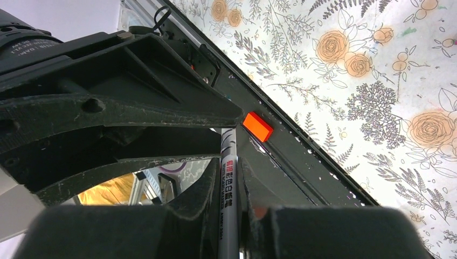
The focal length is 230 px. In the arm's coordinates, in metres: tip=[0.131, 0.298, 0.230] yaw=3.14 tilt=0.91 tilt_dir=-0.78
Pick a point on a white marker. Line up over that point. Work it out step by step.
White marker: pixel (229, 245)
Spot straight below the gripper: (346, 110)
Offset right in the image ≈ 0.045 m, after correcting for the viewing angle (in raw pixels, the point is left of the landing spot)
Offset up in the image ≈ -0.008 m
Image right, in the arm's axes = (cos(yaw), sin(yaw)) = (cos(3.14), sin(3.14)) = (-1.000, 0.002)
Image up, in the arm's axes = (-sin(yaw), cos(yaw)) = (-0.002, -1.000)
Move = offset right × image right + offset up × image up = 0.045 × (-1.000, 0.002) + (-0.008) × (-0.002, -1.000) = (-0.045, 0.008) m
Goal = tip + move = (0.131, 0.298) + (-0.045, 0.008) = (0.086, 0.306) m
Distance to move = √((-0.045)² + 0.008²) = 0.046 m
Lined up before the move (within 0.02 m)? 0.046 ≥ 0.02, so no
